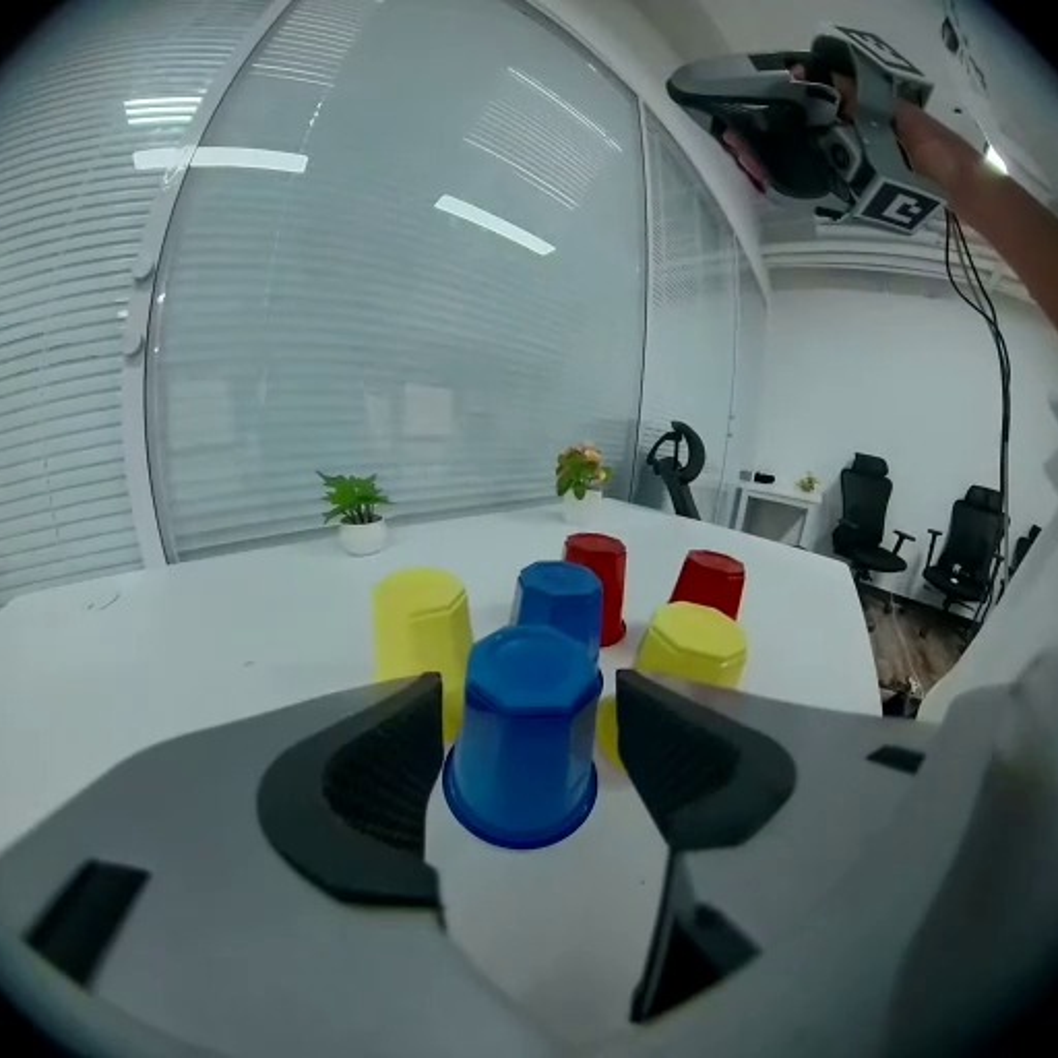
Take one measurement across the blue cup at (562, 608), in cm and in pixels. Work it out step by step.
True span ≈ 4.6 cm
Endpoints: (516, 601), (600, 615)
Apparent span = √((600 − 516)² + (615 − 601)²) = 85 px
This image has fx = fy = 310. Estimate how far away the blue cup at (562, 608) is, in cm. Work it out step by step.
Depth = focal length × true span / apparent span = 310 × 4.6 / 85 = 16.8 cm
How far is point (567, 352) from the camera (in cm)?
66.0
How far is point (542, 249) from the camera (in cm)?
53.6
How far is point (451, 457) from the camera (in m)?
0.544
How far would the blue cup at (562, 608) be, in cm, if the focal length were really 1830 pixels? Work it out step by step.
Depth = focal length × true span / apparent span = 1830 × 4.6 / 85 = 99.0 cm
